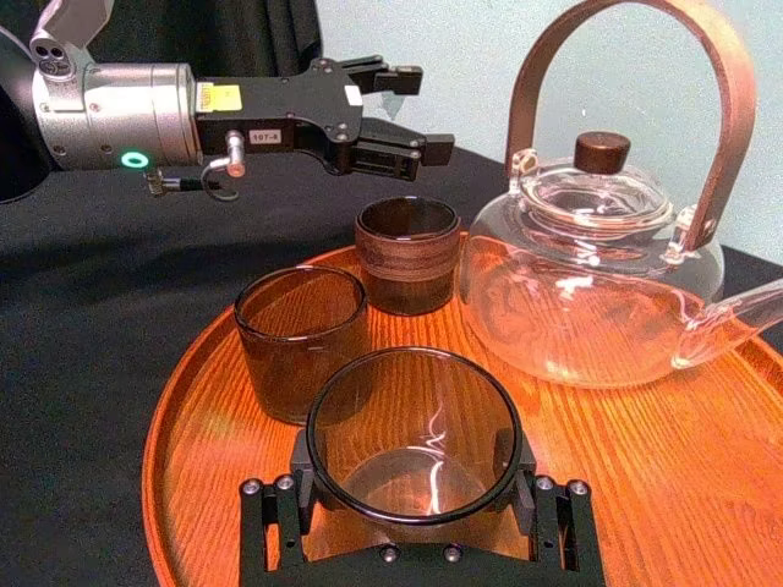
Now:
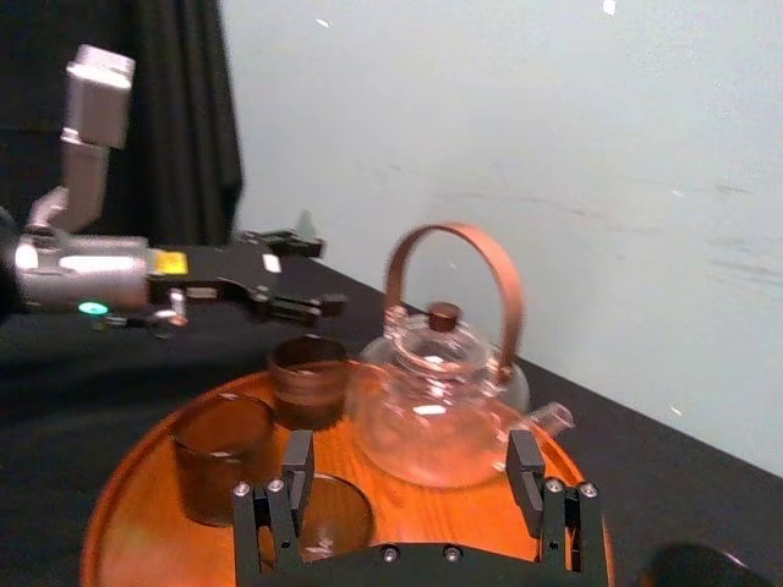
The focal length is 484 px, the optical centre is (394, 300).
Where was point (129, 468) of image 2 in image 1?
[197, 354]
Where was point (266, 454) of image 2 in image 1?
[356, 340]
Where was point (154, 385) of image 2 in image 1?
[230, 263]
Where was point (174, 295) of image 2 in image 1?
[231, 140]
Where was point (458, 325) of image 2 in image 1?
[622, 164]
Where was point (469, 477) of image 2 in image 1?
[630, 377]
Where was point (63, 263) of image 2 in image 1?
[87, 98]
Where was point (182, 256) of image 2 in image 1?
[237, 89]
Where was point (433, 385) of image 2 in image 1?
[583, 249]
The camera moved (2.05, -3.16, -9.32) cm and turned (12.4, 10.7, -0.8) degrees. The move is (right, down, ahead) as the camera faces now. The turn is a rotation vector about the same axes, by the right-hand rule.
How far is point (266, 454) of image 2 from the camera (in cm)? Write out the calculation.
Same point in image 1: (356, 340)
Lens distortion: small
With the camera's turn undone = (356, 340) rotated by (-12.4, -10.7, 0.8) degrees = (257, 451)
Parallax in x = 257 - 266 = -9 px, too small to triangulate
Depth ≈ 31.8 cm
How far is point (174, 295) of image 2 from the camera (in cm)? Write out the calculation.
Same point in image 1: (231, 140)
Lens distortion: small
With the camera's turn undone = (231, 140) rotated by (-12.4, -10.7, 0.8) degrees = (135, 239)
Parallax in y = 239 - 295 = -56 px
Pixels from centre = 239 - 300 = -61 px
Depth = (focal length · move down - pixels from centre · move ahead) / parallax = (484 · (-3.16) - (-61) · (-9.32)) / (-56) = (-1529.44 - 568.52) / (-56) = -2097.96 / (-56) = 37.5 cm
